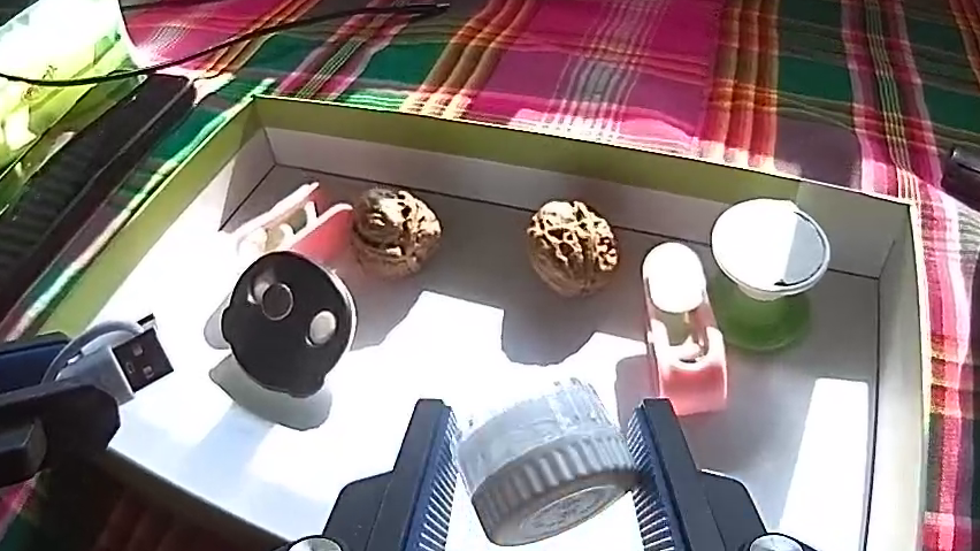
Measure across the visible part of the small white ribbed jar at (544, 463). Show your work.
Actual span ≈ 2.6 cm
Endpoints: (469, 498), (620, 428)
Span in the image = √((620 - 469)² + (498 - 428)²) = 166 px
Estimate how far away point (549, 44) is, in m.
0.336
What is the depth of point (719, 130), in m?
0.285
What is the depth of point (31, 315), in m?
0.232
